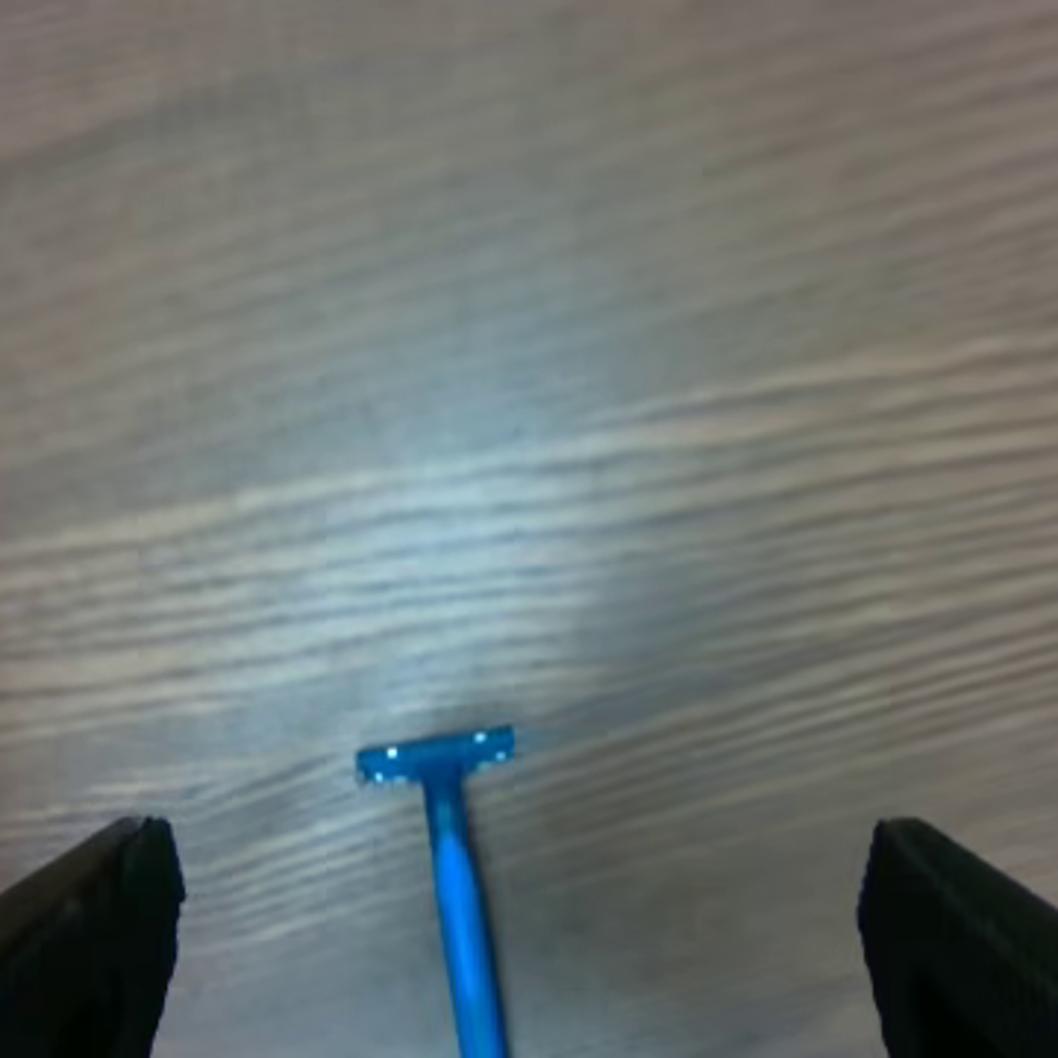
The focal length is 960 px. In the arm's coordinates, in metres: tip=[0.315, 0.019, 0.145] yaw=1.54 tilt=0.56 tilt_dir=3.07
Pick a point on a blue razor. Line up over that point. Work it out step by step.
Blue razor: at (433, 762)
Going straight down, the gripper lands at: (492, 736)
Error right in the picture ≈ -0.015 m
Error up in the picture ≈ -0.006 m
Picture right, in the arm's axes = (cos(yaw), sin(yaw)) = (cos(1.54), sin(1.54)) = (0.031, 1.000)
Picture up, in the arm's axes = (-sin(yaw), cos(yaw)) = (-1.000, 0.031)
Move = error right * picture right + error up * picture up = -0.015 * (0.031, 1.000) + (-0.006) * (-1.000, 0.031) = (0.006, -0.015) m
Target = tip + move = (0.315, 0.019) + (0.006, -0.015) = (0.321, 0.004) m
Length of the move = sqrt(0.006^2 + (-0.015)^2) = 0.016 m
Already lined up (within 0.02 m)? 0.016 < 0.02, so yes
